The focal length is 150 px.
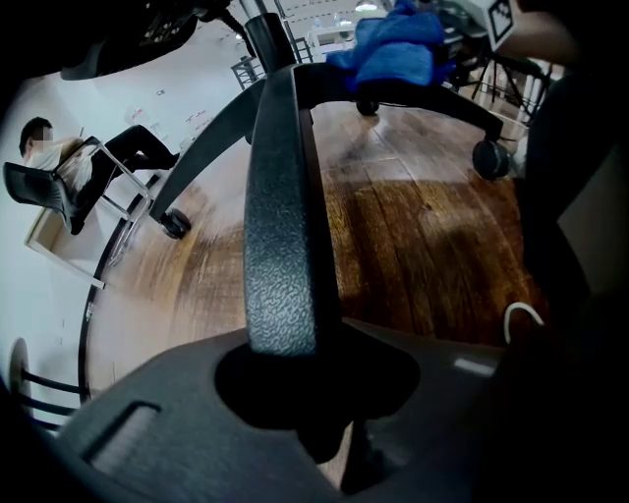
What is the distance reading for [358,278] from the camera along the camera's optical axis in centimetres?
14.2

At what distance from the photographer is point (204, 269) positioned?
20.7 centimetres

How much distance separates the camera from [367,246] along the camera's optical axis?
156 millimetres

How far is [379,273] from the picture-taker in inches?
5.45

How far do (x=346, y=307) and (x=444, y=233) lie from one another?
5.49 inches

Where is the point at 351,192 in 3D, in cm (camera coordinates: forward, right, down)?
(20.2, 5.6, -7.9)

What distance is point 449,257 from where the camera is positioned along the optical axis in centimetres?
12.3

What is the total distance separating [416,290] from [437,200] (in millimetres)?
128

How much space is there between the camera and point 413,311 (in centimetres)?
11.3

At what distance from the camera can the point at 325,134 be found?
0.33 meters

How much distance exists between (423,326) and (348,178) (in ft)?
0.71

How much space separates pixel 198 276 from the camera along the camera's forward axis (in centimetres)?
20.4

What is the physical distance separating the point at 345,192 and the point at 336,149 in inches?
5.52

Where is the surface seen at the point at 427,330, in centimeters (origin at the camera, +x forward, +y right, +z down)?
(10.1, 10.1, 7.3)

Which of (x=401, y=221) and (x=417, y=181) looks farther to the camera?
(x=417, y=181)

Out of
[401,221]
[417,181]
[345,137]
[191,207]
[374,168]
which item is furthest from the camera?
[191,207]

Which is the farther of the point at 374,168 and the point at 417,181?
the point at 374,168
